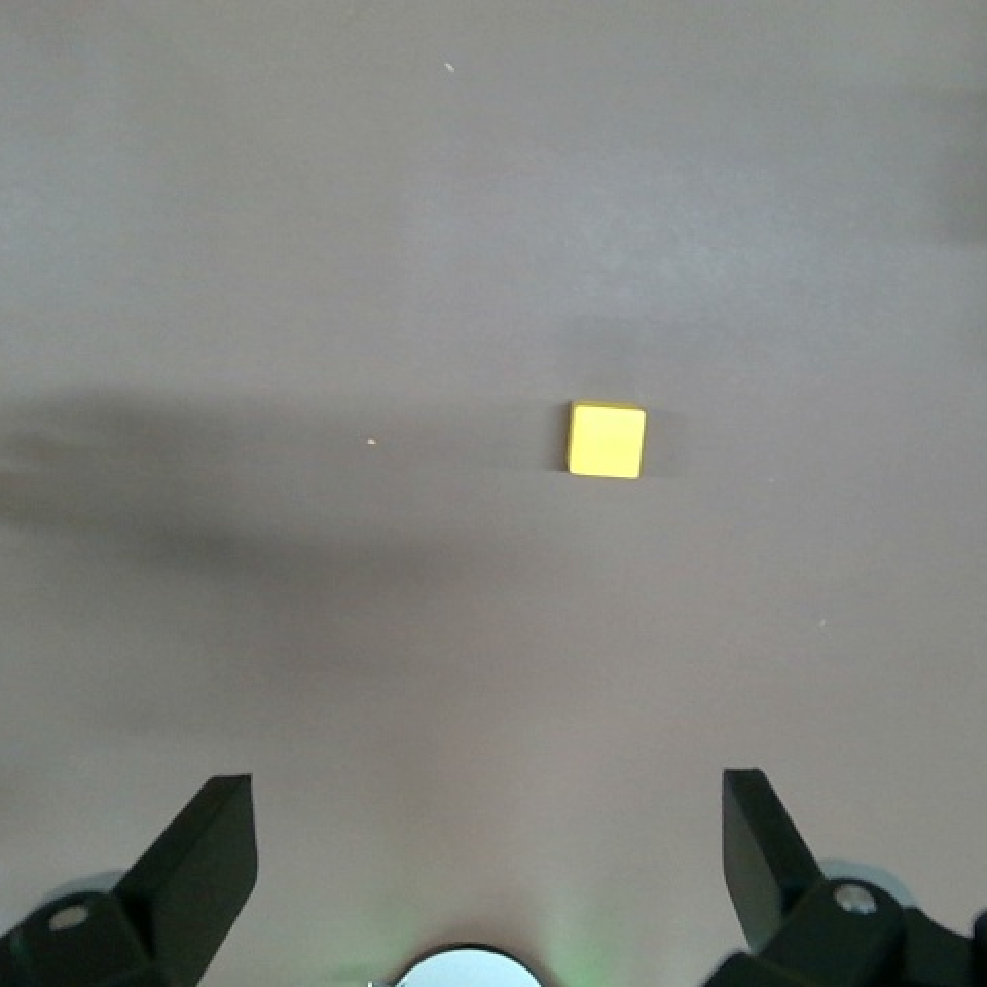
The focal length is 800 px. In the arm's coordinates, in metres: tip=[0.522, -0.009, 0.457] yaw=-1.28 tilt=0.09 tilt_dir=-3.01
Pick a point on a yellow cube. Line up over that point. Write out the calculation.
Yellow cube: at (607, 432)
Where the gripper would land: (530, 451)
Offset right in the image ≈ 0.056 m
Offset up in the image ≈ 0.019 m
Image right, in the arm's axes = (cos(yaw), sin(yaw)) = (cos(-1.28), sin(-1.28)) = (0.287, -0.958)
Image up, in the arm's axes = (-sin(yaw), cos(yaw)) = (0.958, 0.287)
Move = offset right · image right + offset up · image up = 0.056 · (0.287, -0.958) + 0.019 · (0.958, 0.287) = (0.034, -0.048) m
Target = tip + move = (0.522, -0.009) + (0.034, -0.048) = (0.556, -0.057) m
Distance to move = √(0.034² + (-0.048)²) = 0.059 m
Lined up to begin with (within 0.02 m)? 0.059 ≥ 0.02, so no
